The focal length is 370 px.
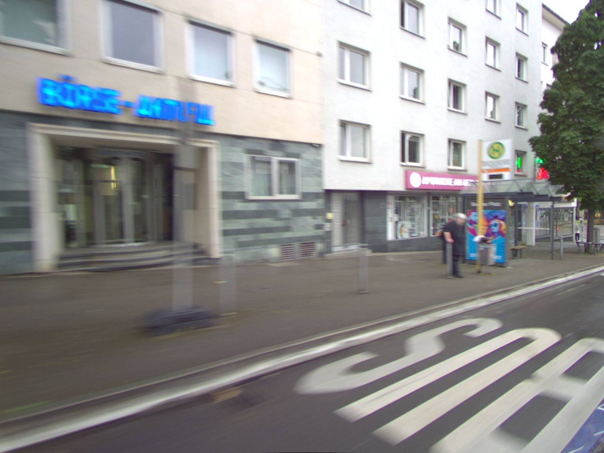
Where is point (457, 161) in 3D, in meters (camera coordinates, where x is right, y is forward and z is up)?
(7.66, 18.29, 3.07)

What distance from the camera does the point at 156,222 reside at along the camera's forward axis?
38.9 ft

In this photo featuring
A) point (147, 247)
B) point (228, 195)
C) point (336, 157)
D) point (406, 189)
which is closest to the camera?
point (147, 247)

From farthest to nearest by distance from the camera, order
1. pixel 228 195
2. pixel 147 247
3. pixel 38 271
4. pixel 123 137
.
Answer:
pixel 228 195, pixel 147 247, pixel 123 137, pixel 38 271

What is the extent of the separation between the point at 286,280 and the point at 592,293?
678cm

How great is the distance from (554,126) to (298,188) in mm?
15449

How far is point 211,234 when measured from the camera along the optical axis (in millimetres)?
10593

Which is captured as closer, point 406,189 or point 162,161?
point 162,161

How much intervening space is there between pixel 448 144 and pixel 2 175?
16133mm

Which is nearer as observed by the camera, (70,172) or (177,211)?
(177,211)

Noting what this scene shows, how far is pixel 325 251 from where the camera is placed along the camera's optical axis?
513 inches

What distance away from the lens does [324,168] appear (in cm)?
1280

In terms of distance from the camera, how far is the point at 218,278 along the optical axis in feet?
28.2

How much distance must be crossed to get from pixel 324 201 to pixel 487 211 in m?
5.23

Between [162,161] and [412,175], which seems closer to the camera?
[162,161]

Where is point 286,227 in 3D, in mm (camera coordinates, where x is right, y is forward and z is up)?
(-495, 11941, -34)

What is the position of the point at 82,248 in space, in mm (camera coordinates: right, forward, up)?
(-5888, 10182, -568)

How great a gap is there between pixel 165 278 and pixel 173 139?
3642 mm

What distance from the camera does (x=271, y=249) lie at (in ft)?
38.3

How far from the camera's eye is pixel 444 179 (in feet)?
54.7

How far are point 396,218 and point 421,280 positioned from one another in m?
8.25

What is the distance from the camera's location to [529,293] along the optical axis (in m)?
8.29

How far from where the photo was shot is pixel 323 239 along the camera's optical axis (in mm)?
12886
